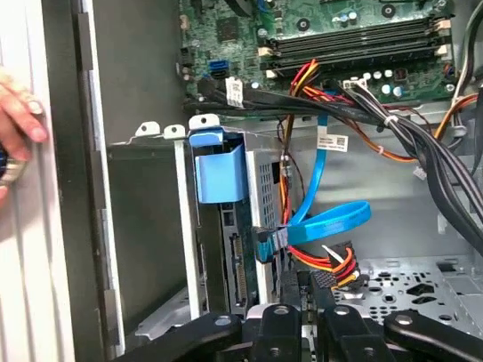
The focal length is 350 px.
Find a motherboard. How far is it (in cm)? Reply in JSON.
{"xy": [271, 4], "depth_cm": 32.0}
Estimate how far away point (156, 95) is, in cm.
29.0
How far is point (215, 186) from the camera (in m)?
0.190
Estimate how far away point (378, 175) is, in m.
0.324
